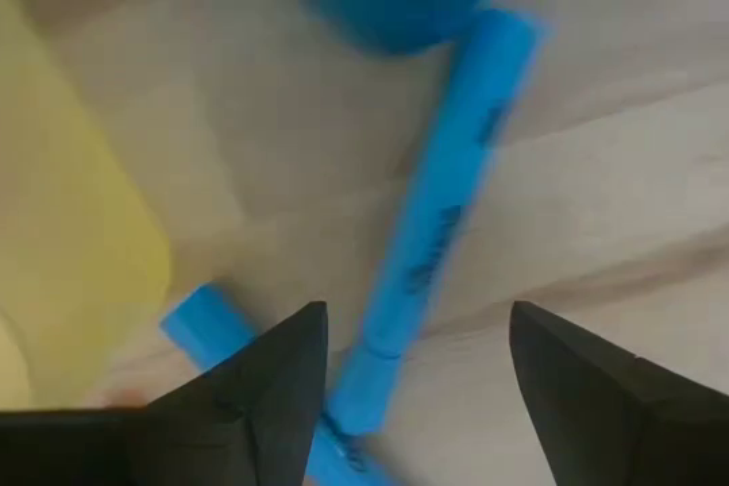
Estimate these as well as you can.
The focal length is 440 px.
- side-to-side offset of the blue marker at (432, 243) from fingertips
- 0.003 m to the right, more or less.
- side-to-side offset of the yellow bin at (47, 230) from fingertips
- 0.114 m to the left, more or less.
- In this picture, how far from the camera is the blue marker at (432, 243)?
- 0.118 m, roughly.
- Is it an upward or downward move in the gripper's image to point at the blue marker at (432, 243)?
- Shift up.
